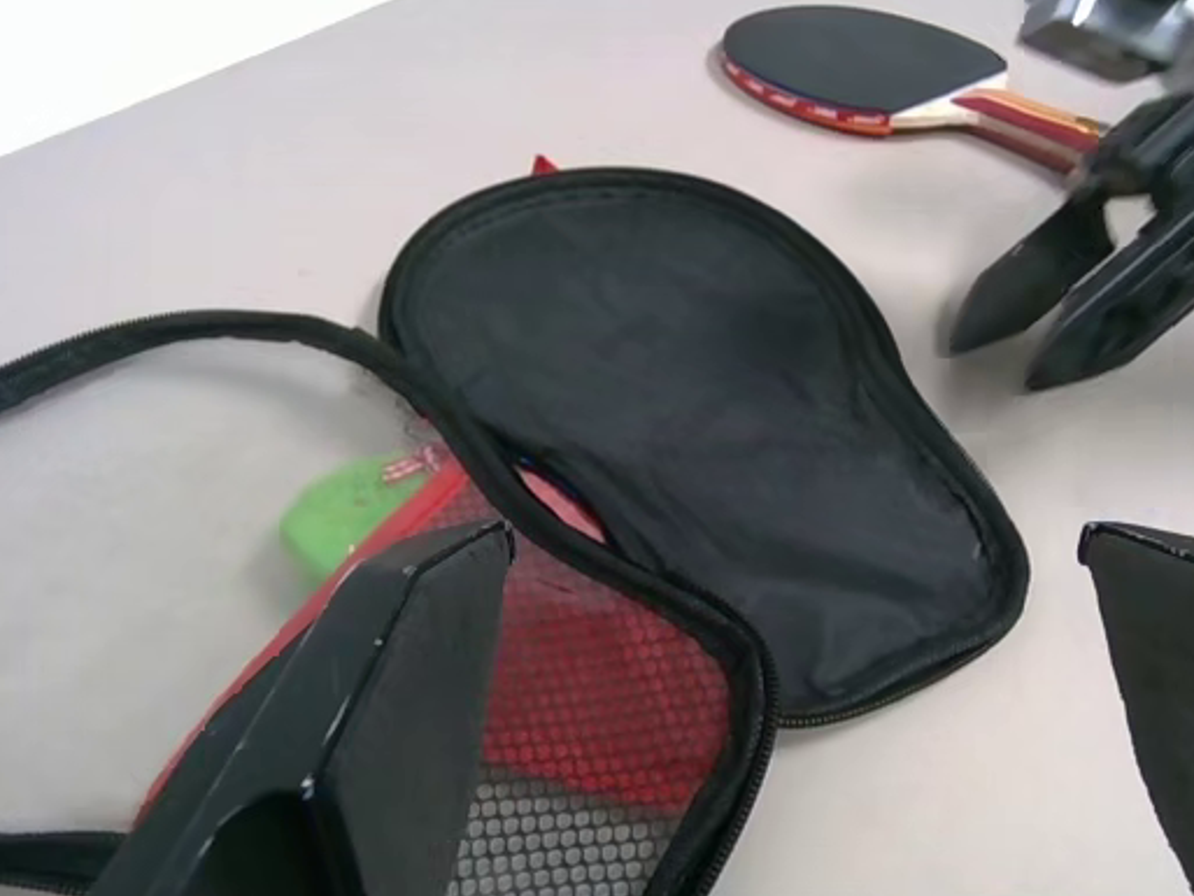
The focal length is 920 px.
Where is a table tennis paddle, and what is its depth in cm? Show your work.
Position in the image: (843, 68)
Opposite edges: (721, 45), (1053, 107)
Apparent size = √((1053 − 721)² + (107 − 45)²) = 338 px
True size ≈ 18.5 cm
Distance from the camera = focal length × true size / apparent size = 920 × 18.5 / 338 = 50.4 cm
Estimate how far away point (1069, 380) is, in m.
0.282
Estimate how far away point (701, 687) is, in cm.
21.9
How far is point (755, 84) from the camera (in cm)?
48.8
